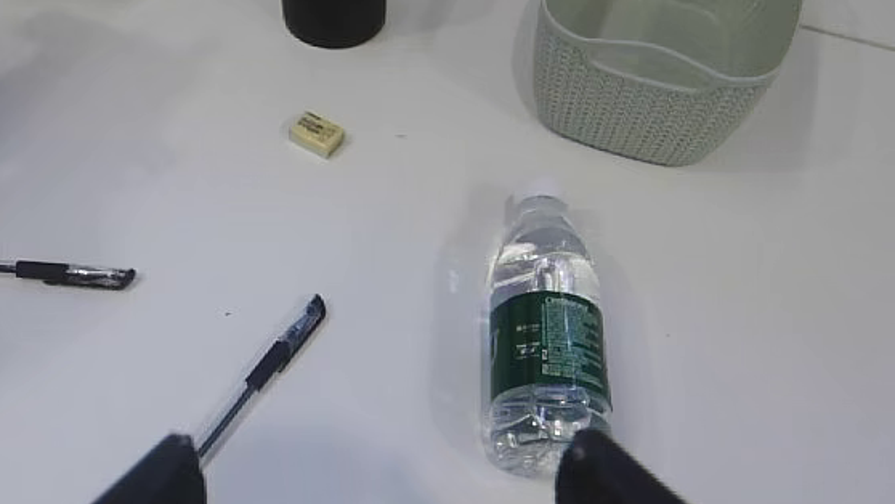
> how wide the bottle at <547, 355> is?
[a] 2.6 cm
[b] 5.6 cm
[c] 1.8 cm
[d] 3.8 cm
b
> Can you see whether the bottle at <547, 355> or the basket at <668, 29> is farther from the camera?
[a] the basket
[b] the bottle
a
